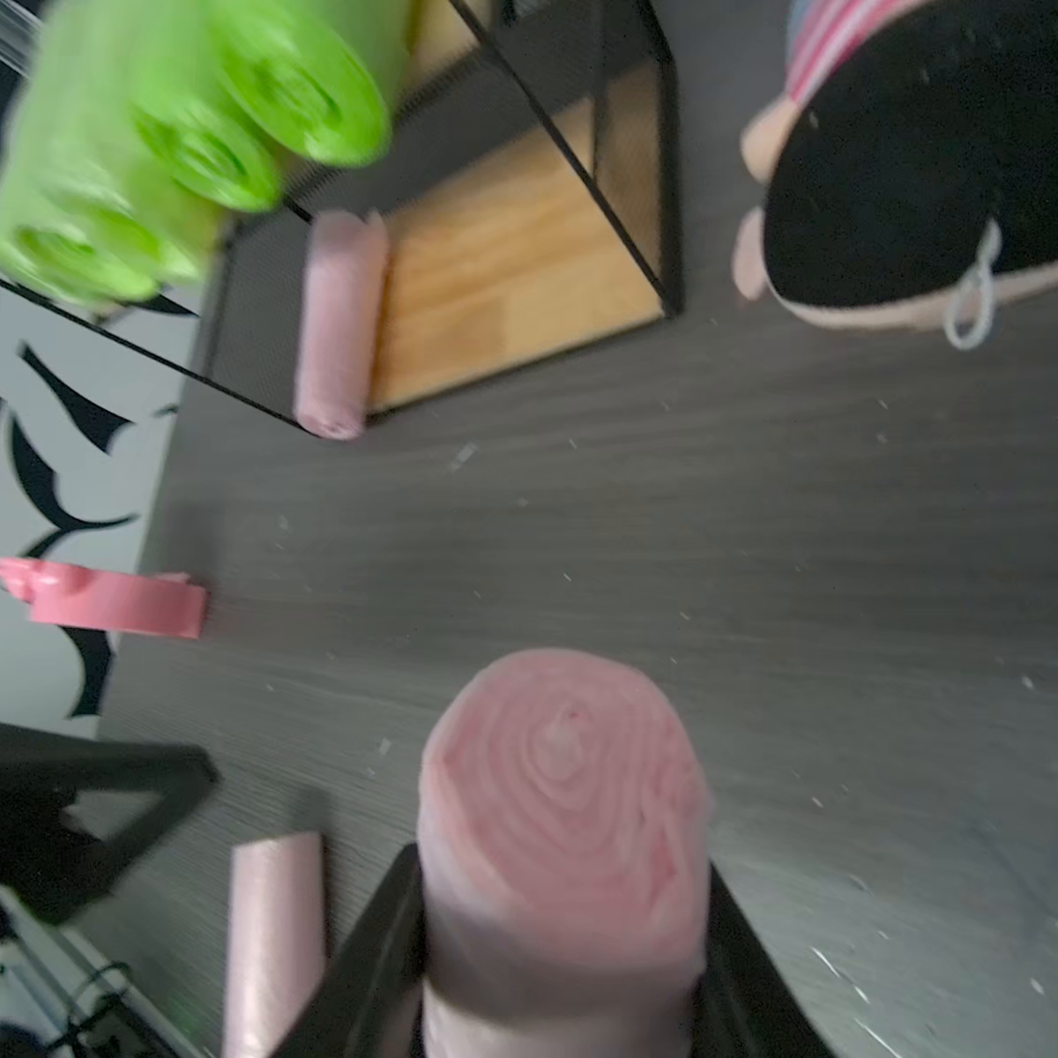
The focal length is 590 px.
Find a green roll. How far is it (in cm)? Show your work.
Pixel: (308, 56)
Edge pixels: (223, 82), (399, 82)
Size in the image = 399 - 223 = 176 px
True size ≈ 5.1 cm
Distance from the camera = focal length · true size / size in the image = 590 · 5.1 / 176 = 17.1 cm
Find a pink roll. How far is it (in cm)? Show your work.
Pixel: (567, 799)
Edge pixels: (420, 853), (706, 853)
Size in the image = 706 - 420 = 286 px
True size ≈ 3.6 cm
Distance from the camera = focal length · true size / size in the image = 590 · 3.6 / 286 = 7.4 cm
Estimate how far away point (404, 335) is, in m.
0.413
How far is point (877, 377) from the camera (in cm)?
24.6
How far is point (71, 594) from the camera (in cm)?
43.4
